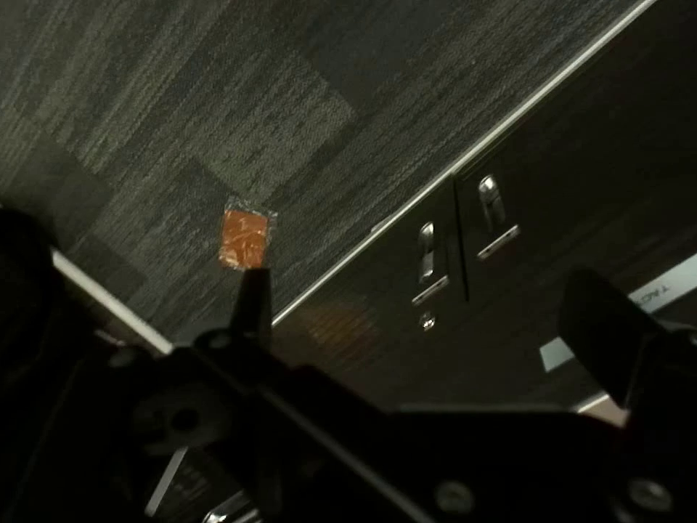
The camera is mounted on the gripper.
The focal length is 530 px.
Q1. Can you tell how far the orange packet at x=245, y=238 is from the camera? No need to be exact.
A1. 1211 mm

Q2. Distance, the spot at x=306, y=51 to the orange packet at x=245, y=238? No need to be exact.
A2. 428 mm

Q3. Give me the range from the camera to the spot at x=271, y=99. No need to be exact.
A3. 1067 mm

Q4. please estimate depth for the spot at x=157, y=155
No need to be exact.
A4. 1146 mm

Q5. please estimate depth for the spot at x=109, y=118
No need to be exact.
A5. 1116 mm

